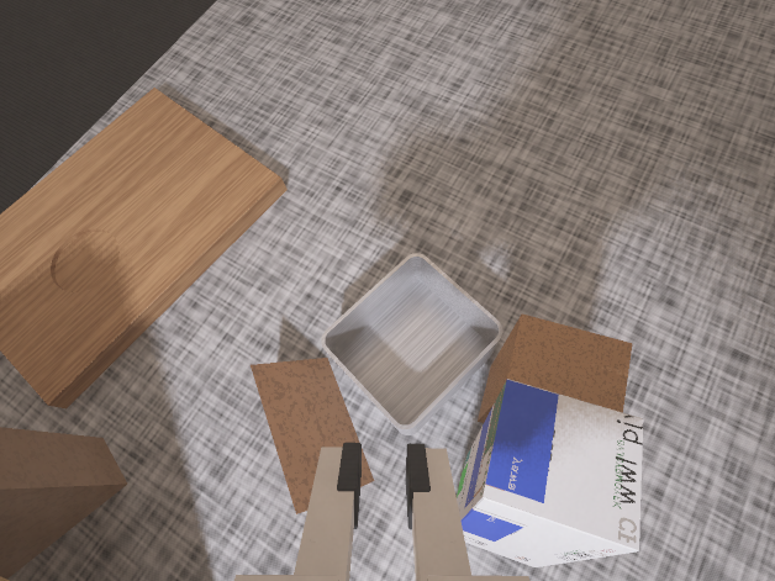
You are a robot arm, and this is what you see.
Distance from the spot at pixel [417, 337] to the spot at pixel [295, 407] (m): 0.090
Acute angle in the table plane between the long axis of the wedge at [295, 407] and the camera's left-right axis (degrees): 67
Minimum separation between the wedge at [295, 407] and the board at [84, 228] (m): 0.097
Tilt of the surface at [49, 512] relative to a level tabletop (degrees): 90
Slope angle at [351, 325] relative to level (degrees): 90
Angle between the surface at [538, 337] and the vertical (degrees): 90
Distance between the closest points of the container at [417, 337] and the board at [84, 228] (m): 0.116
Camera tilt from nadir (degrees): 22
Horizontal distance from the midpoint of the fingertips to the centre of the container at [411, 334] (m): 0.070
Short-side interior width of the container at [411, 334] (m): 0.070
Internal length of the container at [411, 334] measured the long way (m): 0.078
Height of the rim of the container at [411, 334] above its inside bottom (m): 0.041
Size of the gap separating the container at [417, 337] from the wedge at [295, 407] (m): 0.004
